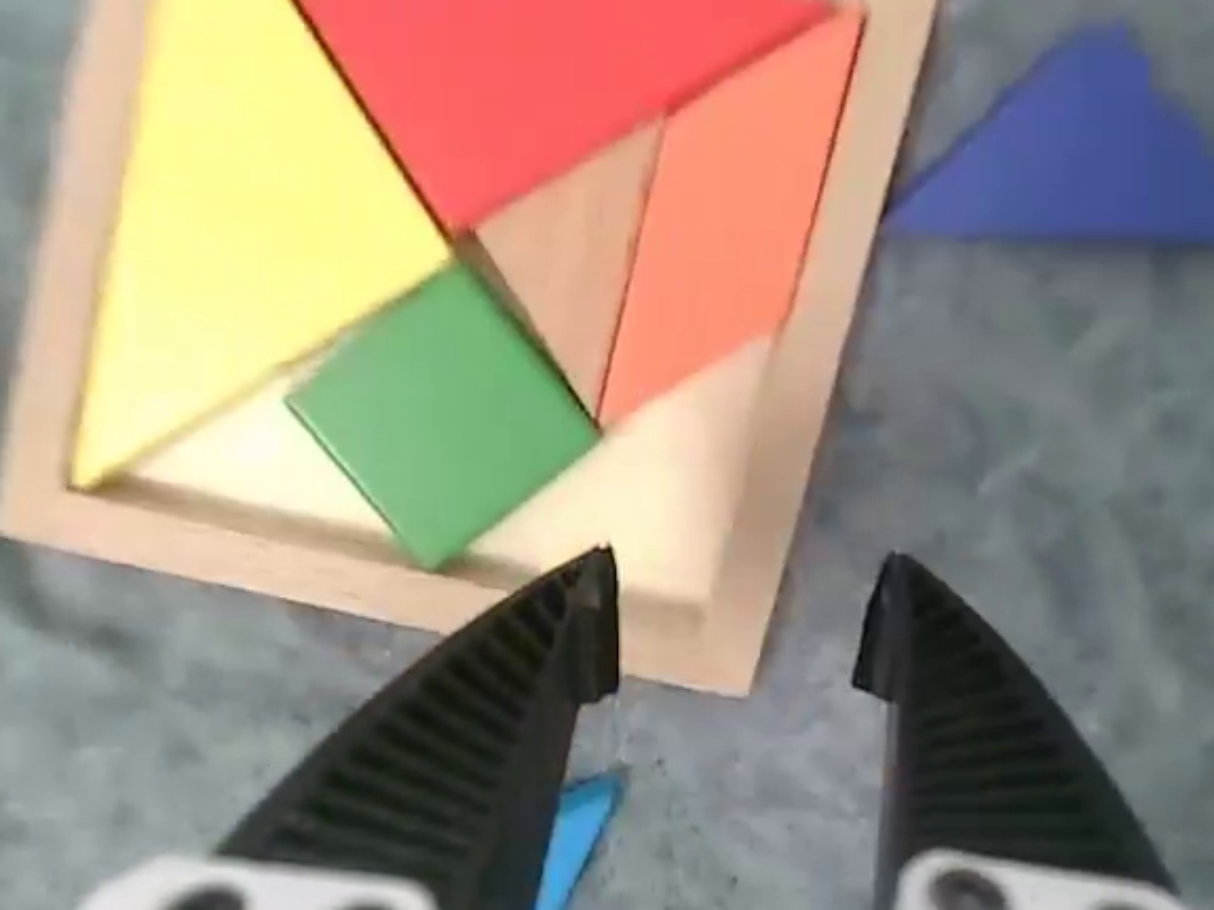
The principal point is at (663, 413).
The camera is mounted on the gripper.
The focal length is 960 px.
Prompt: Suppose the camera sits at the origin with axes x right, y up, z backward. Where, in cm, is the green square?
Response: (-3.6, 0.0, -15.3)

